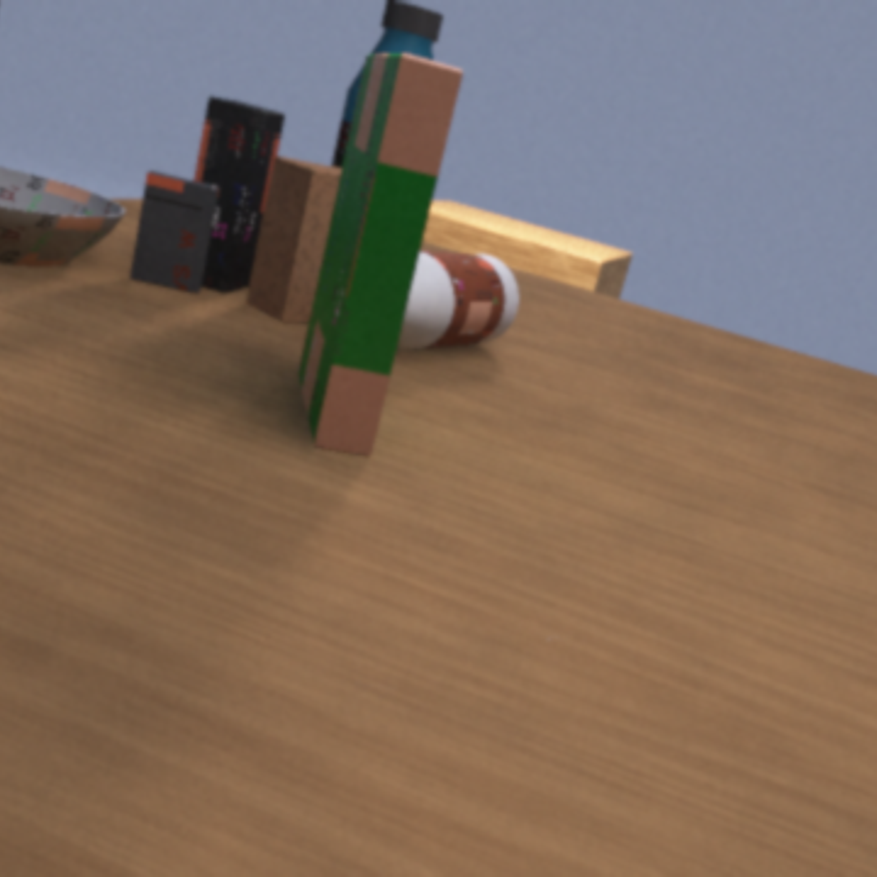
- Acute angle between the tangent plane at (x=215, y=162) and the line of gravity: 0°
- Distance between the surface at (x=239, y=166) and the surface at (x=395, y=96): 21.9 cm
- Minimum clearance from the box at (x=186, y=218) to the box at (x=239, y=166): 1.1 cm
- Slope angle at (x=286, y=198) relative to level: 90°
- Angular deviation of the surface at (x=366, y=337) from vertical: 0°
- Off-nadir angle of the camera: 74°
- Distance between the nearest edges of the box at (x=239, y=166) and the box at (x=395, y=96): 12.7 cm
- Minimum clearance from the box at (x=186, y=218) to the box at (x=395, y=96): 11.7 cm
